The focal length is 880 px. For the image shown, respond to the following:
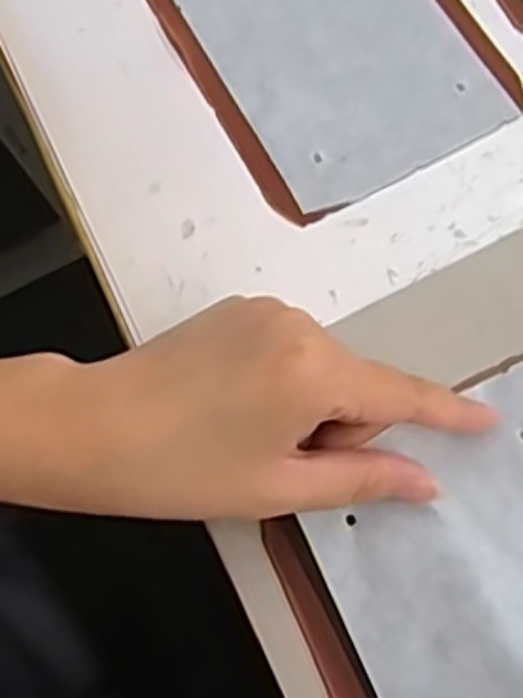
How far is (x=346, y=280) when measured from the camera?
36.2 centimetres

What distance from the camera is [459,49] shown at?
1.278 feet

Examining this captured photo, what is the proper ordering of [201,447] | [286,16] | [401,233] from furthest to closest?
[286,16]
[401,233]
[201,447]

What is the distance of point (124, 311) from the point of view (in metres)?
0.37

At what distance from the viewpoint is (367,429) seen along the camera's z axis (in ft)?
1.05

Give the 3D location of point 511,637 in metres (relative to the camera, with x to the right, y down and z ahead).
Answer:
(0.085, 0.097, 0.302)

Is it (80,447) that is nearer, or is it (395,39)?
(80,447)

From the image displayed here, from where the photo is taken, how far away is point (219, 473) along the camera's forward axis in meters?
0.29

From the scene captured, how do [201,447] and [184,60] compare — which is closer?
[201,447]

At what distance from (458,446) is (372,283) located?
75mm

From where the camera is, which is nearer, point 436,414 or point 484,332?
point 436,414

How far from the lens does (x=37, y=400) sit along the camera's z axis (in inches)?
11.85

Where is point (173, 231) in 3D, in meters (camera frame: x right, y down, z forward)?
(-0.037, -0.050, 0.373)

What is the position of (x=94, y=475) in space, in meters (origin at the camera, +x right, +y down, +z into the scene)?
(-0.052, 0.039, 0.294)

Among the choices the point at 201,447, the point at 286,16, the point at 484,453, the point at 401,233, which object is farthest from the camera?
the point at 286,16

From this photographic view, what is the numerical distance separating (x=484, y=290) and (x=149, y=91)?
0.17 m

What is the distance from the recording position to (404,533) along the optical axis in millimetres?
320

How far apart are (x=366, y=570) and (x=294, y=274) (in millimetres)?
119

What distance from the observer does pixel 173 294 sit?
1.193 ft

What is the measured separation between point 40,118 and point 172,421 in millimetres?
181

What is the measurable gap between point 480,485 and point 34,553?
33.3 centimetres

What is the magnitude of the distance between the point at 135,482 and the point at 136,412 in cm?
2.2

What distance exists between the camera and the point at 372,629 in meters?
0.31
